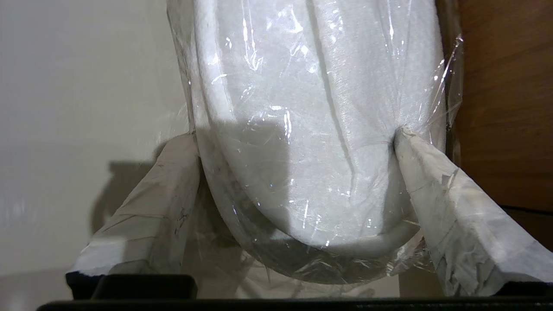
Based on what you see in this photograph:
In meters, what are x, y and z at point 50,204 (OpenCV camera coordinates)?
(-0.213, 0.044, 0.254)

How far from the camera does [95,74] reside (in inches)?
5.83

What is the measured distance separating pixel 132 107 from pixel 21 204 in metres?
0.189

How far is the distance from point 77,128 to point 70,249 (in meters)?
0.181

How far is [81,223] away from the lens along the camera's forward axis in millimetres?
265

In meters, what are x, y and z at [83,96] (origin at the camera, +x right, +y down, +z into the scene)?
(-0.108, -0.034, 0.151)

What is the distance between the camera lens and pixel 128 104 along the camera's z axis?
0.159 meters

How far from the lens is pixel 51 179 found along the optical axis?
0.781ft

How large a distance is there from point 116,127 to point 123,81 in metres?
0.026

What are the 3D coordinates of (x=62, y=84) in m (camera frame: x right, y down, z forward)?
(-0.115, -0.039, 0.144)

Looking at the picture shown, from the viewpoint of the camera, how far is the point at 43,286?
0.267 meters

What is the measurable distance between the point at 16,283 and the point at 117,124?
23.6cm

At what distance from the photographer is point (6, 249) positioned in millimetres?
256

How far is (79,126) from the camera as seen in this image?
153mm

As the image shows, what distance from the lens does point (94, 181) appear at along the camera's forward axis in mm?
239

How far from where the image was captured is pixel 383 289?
33.5cm
